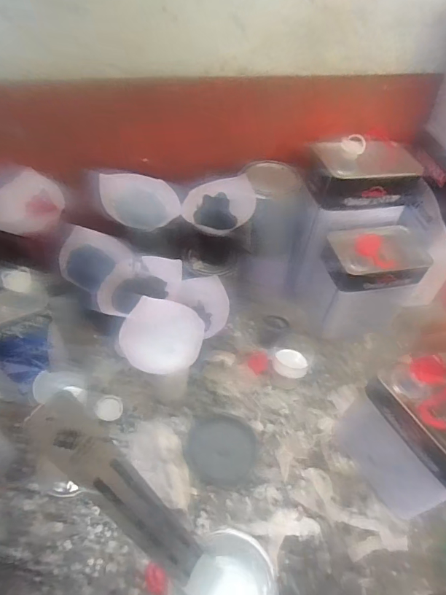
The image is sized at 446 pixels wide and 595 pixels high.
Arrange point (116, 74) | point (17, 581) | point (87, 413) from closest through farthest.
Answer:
point (17, 581) < point (116, 74) < point (87, 413)

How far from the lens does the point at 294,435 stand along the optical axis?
0.664m

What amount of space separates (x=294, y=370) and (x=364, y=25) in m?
0.539

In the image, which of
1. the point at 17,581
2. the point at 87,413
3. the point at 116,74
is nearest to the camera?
the point at 17,581

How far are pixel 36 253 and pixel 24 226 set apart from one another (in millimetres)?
44

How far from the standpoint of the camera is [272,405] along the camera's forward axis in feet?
2.292

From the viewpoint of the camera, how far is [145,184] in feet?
2.205

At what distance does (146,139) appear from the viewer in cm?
66.0

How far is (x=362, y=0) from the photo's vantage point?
0.576 m

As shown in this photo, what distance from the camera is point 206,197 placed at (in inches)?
27.85

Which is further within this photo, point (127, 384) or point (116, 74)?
point (127, 384)

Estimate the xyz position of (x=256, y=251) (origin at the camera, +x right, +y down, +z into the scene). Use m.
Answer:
(0.063, -0.086, 0.759)

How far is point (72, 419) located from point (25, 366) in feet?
0.357

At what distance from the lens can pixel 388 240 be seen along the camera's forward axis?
2.318ft

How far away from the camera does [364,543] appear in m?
0.578

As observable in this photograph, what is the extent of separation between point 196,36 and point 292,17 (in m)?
0.137

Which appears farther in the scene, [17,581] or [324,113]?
[324,113]

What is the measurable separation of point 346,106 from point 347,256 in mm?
255

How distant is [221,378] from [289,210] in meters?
0.322

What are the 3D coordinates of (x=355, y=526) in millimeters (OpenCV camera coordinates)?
(190, 329, 588)

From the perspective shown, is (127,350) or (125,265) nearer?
(127,350)

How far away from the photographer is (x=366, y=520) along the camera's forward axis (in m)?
0.595

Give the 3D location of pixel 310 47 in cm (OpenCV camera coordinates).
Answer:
(12.9, -36.7, 60.0)
